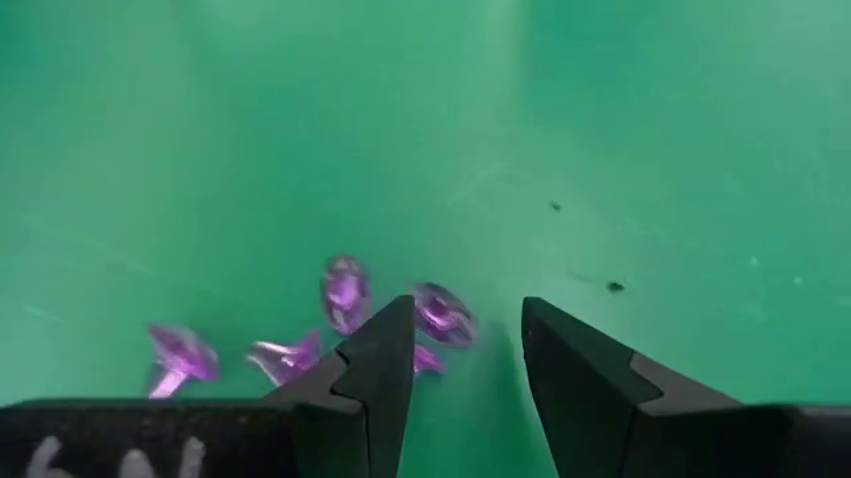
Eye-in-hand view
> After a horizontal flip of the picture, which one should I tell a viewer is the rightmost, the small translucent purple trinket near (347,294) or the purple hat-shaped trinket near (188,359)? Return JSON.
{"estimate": "the purple hat-shaped trinket"}
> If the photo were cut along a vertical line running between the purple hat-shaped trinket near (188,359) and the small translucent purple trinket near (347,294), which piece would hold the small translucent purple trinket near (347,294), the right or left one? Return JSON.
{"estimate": "right"}
